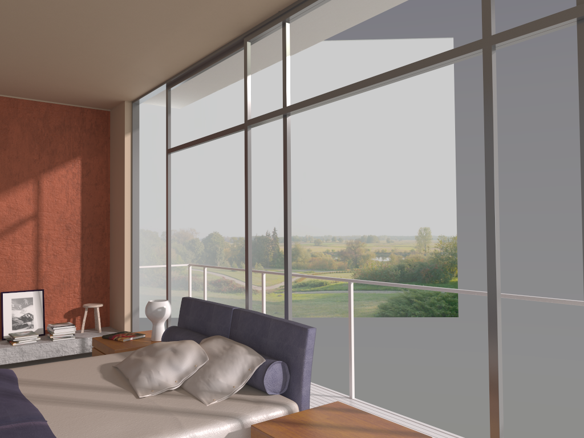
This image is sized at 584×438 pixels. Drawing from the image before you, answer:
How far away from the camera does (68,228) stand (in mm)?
6421

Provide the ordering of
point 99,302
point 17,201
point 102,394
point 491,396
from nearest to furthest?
point 491,396, point 102,394, point 17,201, point 99,302

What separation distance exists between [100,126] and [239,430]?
5.30 m

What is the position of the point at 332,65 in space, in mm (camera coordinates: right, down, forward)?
(1850, -7072, 23270)

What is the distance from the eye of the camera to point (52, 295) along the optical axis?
20.6 feet

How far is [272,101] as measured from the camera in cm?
2335

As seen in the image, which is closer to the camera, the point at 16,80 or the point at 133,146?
the point at 16,80

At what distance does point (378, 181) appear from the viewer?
75.5ft

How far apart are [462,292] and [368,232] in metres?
19.7

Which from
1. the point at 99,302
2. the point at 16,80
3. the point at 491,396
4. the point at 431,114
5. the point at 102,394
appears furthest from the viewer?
the point at 431,114

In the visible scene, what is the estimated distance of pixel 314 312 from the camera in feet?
75.4

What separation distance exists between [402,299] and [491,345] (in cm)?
2102

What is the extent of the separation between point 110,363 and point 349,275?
1983cm

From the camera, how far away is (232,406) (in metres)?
2.64

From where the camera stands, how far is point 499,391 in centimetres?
239

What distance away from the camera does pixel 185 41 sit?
4.41 meters

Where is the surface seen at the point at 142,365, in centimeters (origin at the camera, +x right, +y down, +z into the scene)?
(-91, 90, 309)

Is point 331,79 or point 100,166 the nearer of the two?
point 100,166

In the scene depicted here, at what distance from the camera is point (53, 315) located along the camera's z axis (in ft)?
20.7

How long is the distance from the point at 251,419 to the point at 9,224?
4804mm

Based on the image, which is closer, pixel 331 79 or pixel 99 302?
pixel 99 302

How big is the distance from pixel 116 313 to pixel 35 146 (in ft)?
7.57

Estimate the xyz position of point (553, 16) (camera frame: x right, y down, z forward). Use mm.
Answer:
(1139, -880, 2202)
